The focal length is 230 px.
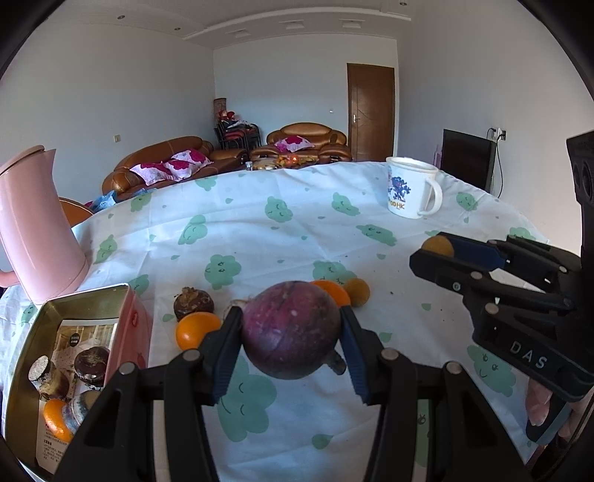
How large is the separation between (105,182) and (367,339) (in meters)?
2.799

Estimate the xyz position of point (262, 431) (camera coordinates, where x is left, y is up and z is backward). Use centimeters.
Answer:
(1.8, -11.4, -11.2)

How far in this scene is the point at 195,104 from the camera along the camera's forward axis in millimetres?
3116

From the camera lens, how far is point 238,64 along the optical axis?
3.174 m

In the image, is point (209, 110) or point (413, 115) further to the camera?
point (209, 110)

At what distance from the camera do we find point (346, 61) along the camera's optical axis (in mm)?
2894

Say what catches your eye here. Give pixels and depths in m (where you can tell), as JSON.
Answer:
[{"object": "dark brown fruit", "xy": [193, 304], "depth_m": 0.184}, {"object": "large purple round fruit", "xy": [291, 330], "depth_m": 0.088}, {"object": "pink tin", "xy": [80, 308]}, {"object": "brownish-yellow fruit", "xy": [357, 292], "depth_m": 0.196}]

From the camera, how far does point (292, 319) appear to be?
90 millimetres

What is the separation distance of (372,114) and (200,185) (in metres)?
4.183

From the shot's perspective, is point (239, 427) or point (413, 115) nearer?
point (239, 427)

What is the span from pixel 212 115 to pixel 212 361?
4.750m

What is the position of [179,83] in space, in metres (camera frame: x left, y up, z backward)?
(1.801, 2.746, -2.569)

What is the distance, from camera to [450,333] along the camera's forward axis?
16.1cm

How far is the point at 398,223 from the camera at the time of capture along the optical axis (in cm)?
34.5

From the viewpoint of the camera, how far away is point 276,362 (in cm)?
8.8

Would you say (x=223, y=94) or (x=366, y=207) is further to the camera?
(x=223, y=94)

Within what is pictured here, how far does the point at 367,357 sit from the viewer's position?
0.247 feet

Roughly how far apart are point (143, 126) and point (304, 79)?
2.829 meters
